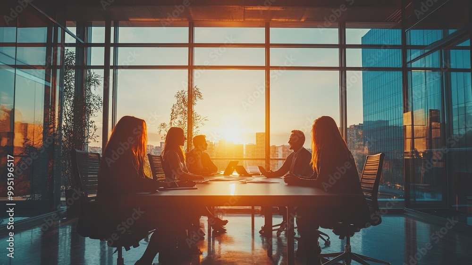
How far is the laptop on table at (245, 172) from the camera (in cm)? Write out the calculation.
Opposite edges: (235, 166), (259, 175)
Real size ≈ 37.1 cm
Apparent size = √((259 - 235)² + (175 - 166)²) = 26 px
Focal length ≈ 310 px
Distance = focal length · real size / apparent size = 310 · 37.1 / 26 = 442.3 cm
